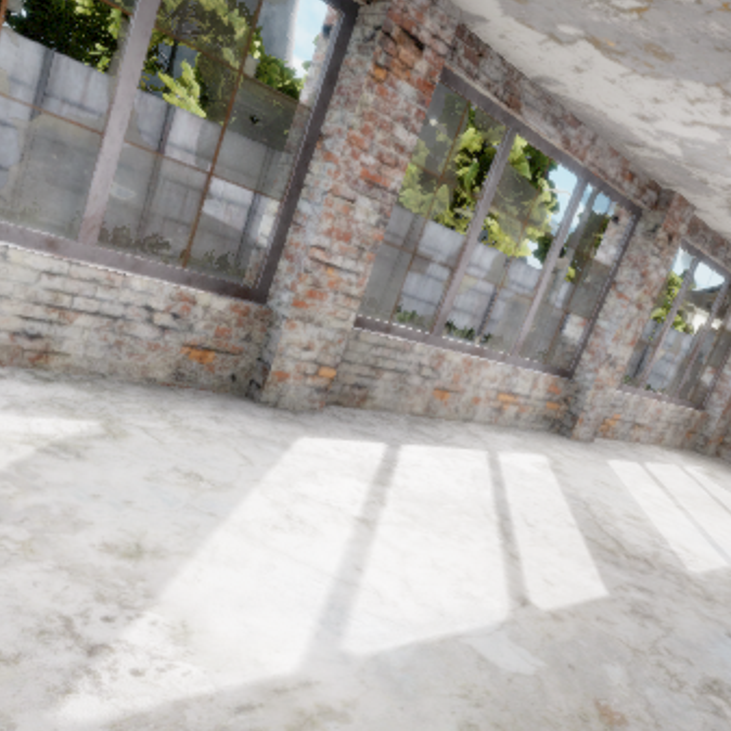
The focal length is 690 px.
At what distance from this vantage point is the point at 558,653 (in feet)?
10.2

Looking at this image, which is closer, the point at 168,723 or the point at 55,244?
the point at 168,723

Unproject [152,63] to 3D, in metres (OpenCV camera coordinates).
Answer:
(-5.78, -8.42, 21.82)

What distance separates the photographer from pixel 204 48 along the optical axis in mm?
20981

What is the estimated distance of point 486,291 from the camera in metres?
28.9

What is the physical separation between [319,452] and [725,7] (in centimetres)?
351

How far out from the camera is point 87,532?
2961 mm

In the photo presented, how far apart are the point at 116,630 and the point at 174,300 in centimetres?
290

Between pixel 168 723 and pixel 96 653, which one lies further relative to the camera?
pixel 96 653

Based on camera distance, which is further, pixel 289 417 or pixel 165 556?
pixel 289 417

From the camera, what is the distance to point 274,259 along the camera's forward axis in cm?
543

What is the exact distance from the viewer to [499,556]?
403 centimetres

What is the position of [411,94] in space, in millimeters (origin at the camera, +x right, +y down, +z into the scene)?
(374, -1941, 5235)

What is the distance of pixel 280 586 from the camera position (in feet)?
9.77

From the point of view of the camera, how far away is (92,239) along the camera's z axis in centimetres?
466

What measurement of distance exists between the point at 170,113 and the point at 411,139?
51.8ft

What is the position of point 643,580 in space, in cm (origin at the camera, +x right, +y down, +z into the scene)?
(190, 148, 441)

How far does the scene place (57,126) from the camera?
716 inches

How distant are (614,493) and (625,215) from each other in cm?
362

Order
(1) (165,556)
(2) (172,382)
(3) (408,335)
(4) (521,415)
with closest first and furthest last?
(1) (165,556)
(2) (172,382)
(3) (408,335)
(4) (521,415)

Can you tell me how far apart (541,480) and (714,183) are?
3565 mm

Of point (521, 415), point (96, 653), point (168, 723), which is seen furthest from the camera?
point (521, 415)

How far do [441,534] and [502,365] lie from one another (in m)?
3.56
